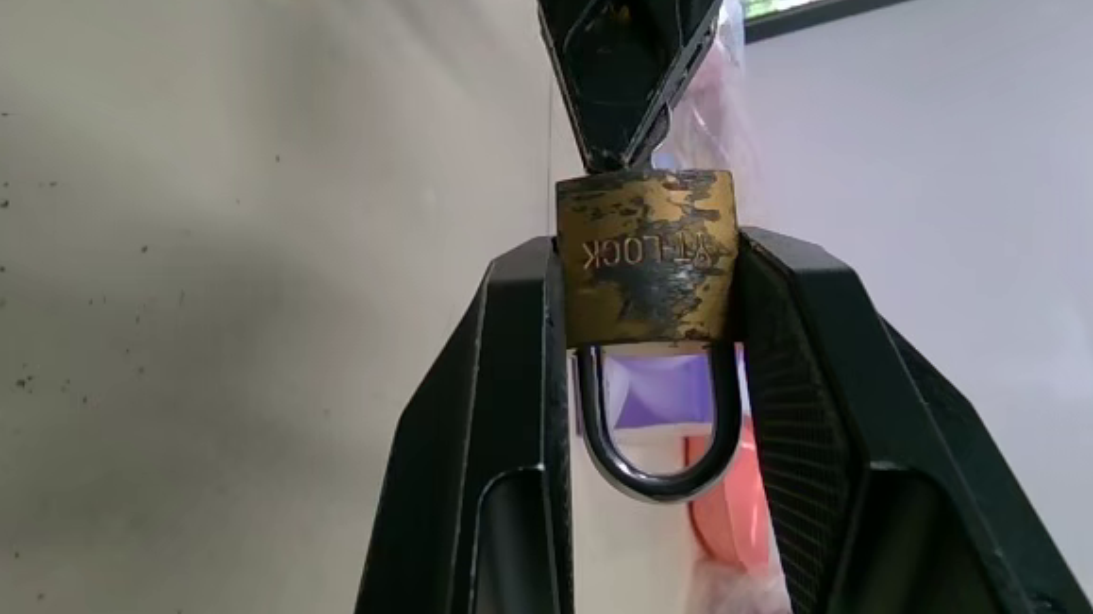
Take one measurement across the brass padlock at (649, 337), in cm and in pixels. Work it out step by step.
Actual span ≈ 4.5 cm
Edge pixels: (646, 170), (652, 499)
Span in the image = √((652 − 646)² + (499 − 170)²) = 329 px
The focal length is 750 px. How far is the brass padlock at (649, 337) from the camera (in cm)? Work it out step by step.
Depth = focal length × actual span ÷ span in the image = 750 × 4.5 ÷ 329 = 10.3 cm
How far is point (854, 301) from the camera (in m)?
0.07
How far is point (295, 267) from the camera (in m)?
0.18
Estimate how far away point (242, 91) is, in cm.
17.9
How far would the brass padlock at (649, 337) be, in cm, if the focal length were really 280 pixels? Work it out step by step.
Depth = focal length × actual span ÷ span in the image = 280 × 4.5 ÷ 329 = 3.8 cm
